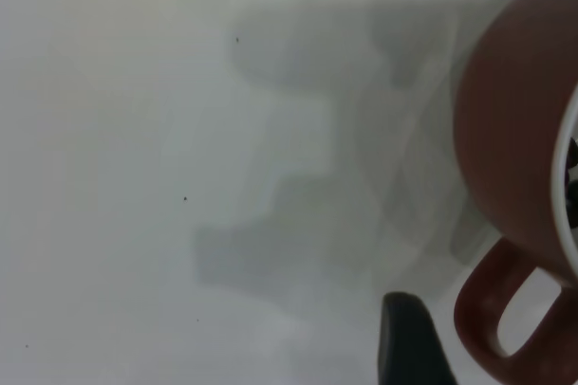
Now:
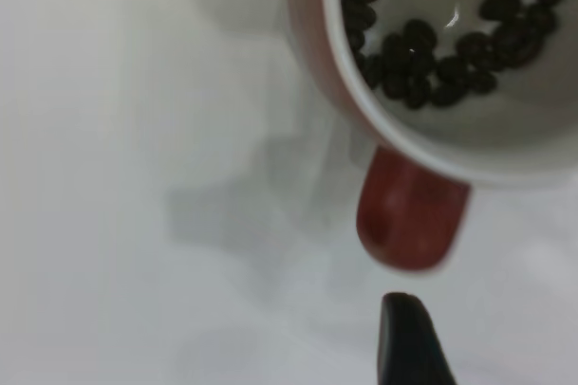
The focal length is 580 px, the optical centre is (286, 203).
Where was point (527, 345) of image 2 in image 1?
out of view
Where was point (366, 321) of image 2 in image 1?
out of view
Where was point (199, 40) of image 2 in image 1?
out of view
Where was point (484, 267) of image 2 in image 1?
out of view
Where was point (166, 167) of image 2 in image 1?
out of view
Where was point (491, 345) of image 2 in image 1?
out of view
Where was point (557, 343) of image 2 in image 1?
out of view
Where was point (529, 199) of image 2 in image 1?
out of view
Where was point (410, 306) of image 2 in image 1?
on the gripper
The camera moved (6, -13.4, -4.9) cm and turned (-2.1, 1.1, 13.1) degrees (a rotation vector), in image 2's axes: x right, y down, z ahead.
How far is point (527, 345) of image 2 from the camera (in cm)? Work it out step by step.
In image 1: out of view, so can't triangulate
Estimated depth: about 25.1 cm
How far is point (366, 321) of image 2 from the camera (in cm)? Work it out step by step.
In image 1: out of view, so can't triangulate
Estimated depth: about 24.9 cm
